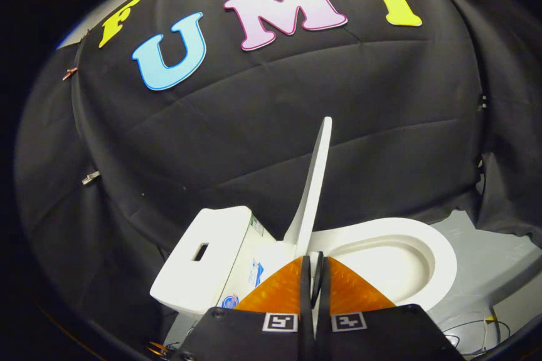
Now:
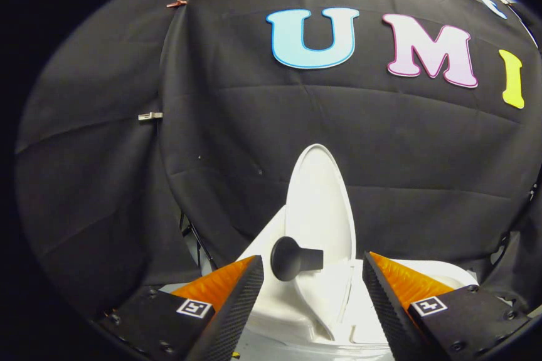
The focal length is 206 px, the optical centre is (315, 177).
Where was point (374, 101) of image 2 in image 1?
[242, 83]
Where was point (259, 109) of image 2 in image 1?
[157, 136]
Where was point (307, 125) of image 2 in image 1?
[196, 132]
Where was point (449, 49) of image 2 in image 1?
[300, 1]
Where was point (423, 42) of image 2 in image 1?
[269, 8]
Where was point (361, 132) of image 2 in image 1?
[244, 117]
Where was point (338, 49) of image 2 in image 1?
[193, 55]
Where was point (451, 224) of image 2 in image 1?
[397, 169]
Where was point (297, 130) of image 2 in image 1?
[190, 140]
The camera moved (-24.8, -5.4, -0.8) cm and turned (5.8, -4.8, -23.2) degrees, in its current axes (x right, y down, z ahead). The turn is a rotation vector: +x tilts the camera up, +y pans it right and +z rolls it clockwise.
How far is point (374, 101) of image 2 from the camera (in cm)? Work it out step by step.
In image 1: (242, 83)
Lens distortion: too large to triangulate
Depth by eye ≈ 64.2 cm
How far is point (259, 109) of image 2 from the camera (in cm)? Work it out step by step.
In image 1: (157, 136)
Lens distortion: too large to triangulate
Depth by eye ≈ 70.1 cm
